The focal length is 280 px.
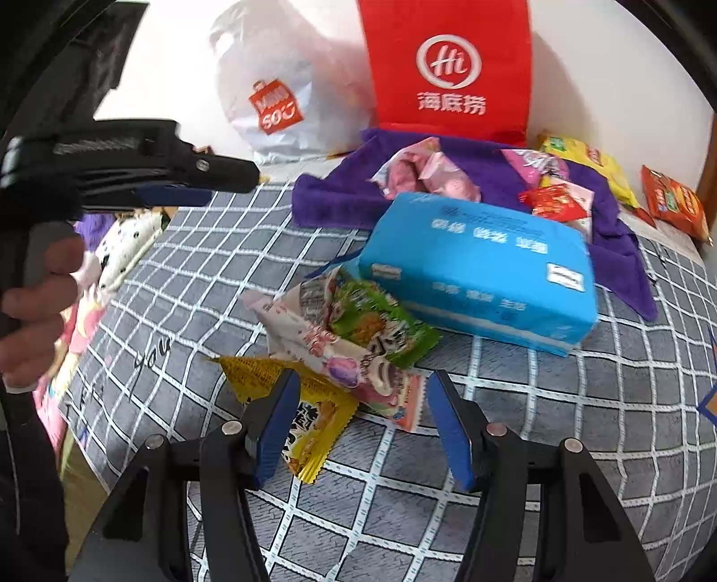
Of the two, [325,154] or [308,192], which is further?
[325,154]

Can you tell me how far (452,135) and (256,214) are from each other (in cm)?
30.0

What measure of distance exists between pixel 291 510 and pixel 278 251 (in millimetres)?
234

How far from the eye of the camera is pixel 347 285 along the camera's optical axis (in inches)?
6.45

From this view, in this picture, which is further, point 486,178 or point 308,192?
point 486,178

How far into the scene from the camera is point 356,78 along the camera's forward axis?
34.6cm

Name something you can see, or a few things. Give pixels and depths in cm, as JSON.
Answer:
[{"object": "yellow snack packet", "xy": [309, 413], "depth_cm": 13.9}, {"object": "blue tissue pack", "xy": [479, 273], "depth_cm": 14.8}]

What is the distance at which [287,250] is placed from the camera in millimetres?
272

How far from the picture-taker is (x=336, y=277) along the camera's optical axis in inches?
7.49

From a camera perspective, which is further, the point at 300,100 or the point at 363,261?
the point at 300,100

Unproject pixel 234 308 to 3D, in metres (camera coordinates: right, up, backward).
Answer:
(-0.120, -0.003, -0.235)

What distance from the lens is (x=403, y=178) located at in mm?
262

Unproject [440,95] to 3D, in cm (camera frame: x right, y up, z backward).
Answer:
(10.7, 29.5, -29.5)

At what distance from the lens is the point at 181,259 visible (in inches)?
11.95

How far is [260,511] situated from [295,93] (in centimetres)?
49.1

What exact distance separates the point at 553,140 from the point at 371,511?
495 millimetres

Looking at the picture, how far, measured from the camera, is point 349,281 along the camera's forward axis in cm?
16.6

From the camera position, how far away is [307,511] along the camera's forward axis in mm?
129
